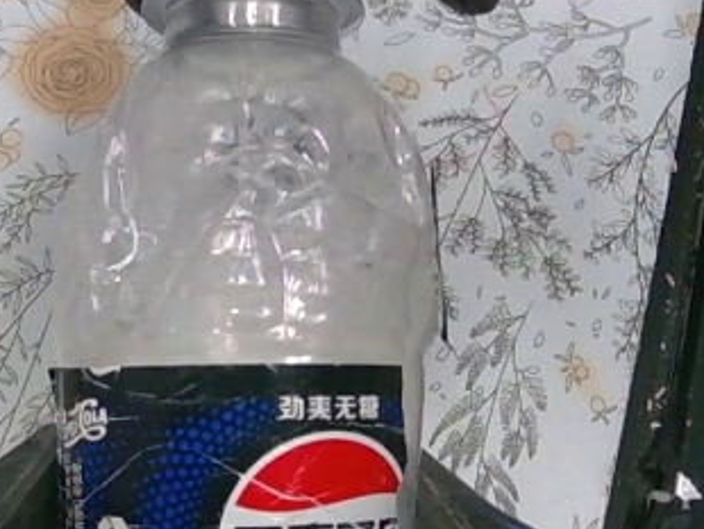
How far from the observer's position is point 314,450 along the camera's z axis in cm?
9.9

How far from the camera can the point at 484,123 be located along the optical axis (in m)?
0.37

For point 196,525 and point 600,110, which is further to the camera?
point 600,110

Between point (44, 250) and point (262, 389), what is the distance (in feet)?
0.75

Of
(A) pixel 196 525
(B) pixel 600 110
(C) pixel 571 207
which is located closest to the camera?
(A) pixel 196 525

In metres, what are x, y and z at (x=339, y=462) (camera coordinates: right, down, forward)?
(-0.001, 0.022, 0.100)

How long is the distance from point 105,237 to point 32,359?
19.9cm

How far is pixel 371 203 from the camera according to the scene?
0.364 feet

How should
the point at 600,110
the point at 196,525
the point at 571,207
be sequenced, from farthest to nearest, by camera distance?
the point at 600,110 → the point at 571,207 → the point at 196,525

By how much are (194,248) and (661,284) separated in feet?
0.94

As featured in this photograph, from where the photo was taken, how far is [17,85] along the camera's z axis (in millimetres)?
331

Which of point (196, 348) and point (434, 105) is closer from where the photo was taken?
point (196, 348)

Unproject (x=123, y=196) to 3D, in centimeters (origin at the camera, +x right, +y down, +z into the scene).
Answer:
(-2.8, -0.8, 10.9)

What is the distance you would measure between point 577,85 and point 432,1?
0.227 ft

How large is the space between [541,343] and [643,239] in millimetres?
64

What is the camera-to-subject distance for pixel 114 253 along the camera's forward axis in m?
0.11

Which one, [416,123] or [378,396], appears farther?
[416,123]

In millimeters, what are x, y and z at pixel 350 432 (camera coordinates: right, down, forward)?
(0, 19, 101)

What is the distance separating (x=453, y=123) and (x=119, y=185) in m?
0.27

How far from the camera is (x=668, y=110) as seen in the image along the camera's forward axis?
0.39 metres

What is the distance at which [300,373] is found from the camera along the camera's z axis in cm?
10.0

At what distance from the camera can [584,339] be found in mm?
335

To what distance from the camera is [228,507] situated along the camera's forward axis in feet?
0.32
